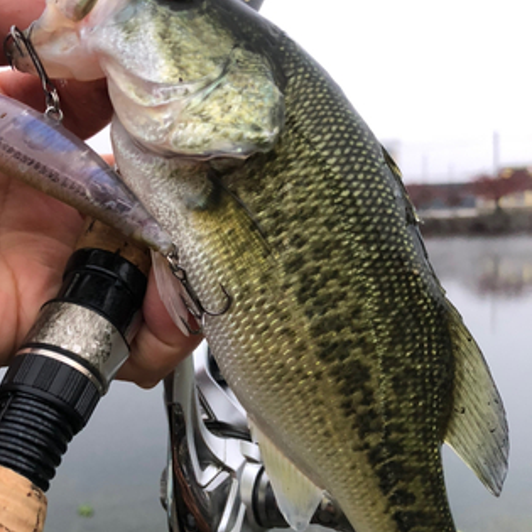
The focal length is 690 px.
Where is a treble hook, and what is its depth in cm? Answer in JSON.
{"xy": [39, 68], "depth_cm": 16.7}
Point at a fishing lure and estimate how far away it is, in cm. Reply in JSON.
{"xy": [36, 154], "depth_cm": 16.0}
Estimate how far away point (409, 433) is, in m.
0.179
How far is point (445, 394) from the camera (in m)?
0.184
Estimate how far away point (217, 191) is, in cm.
17.2
